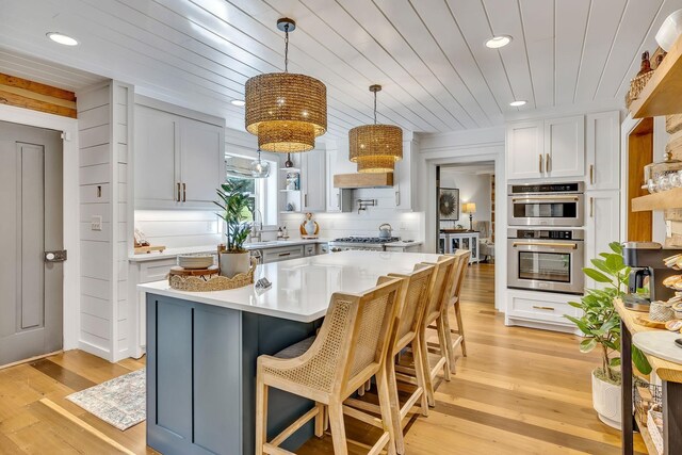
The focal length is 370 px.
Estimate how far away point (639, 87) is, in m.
1.60
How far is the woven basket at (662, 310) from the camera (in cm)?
127.3
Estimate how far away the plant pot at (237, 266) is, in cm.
201.6
